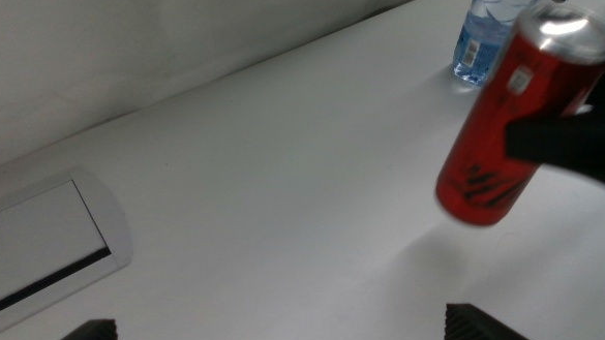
(1) Depth reading at the surface at [205, 138]? Give it in meters.
Solution: 0.472
(2) What is the distance between the camera and the surface at [497, 305]? Give it in meters.
Solution: 0.367
(3) What's the depth of the surface at [344, 219] in this frame? Give it in meters.
Solution: 0.416
(4) The surface at [160, 299] nearer to the lens than the surface at [512, 101]? Return a boolean.
Solution: false
(5) Which one's further back, the surface at [206, 336] or the surface at [143, 75]?
Solution: surface at [143, 75]
(6) Please give distance of the surface at [344, 219] from the surface at [160, 299]. Give it in meters.
Solution: 0.167
